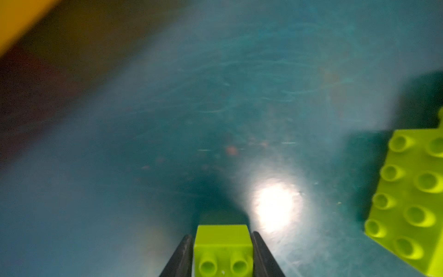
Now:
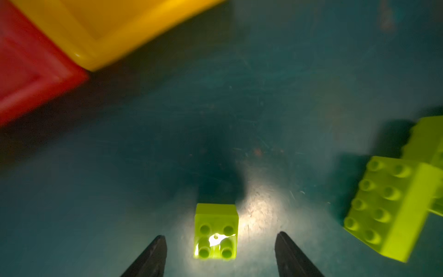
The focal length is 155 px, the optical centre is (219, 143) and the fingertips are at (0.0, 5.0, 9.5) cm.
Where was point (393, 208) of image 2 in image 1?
[437, 204]
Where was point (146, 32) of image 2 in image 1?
out of view
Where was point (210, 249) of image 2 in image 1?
out of view
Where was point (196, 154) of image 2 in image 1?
[153, 165]
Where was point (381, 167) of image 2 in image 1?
[411, 145]
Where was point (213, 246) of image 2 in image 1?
out of view
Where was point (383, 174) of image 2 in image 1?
[414, 155]
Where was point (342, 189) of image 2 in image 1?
[356, 182]
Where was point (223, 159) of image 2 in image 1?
[186, 167]
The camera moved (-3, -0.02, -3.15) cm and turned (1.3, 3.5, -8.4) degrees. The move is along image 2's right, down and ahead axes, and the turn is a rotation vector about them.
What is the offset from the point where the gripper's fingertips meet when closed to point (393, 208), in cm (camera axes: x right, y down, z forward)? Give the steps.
Same point in image 1: (437, 204)
Lens distortion: small, but non-square pixels can throw off triangulation
Depth ≈ 10.9 cm
Right of the camera ≈ 12.3 cm
Down from the camera ≈ 4.3 cm
Offset = (right, down, depth) − fingertips = (12.3, 4.3, 10.9) − (0.0, 5.0, 9.5) = (12.3, -0.7, 1.4) cm
Between the fingers? no
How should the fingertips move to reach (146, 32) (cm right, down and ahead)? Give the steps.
Same point in image 1: out of view, so can't triangulate
Depth ≈ 7.7 cm
Right of the camera ≈ -3.7 cm
Down from the camera ≈ -5.2 cm
Offset = (right, down, depth) − fingertips = (-3.7, -5.2, 7.7) − (0.0, 5.0, 9.5) = (-3.7, -10.2, -1.8) cm
Between the fingers? no
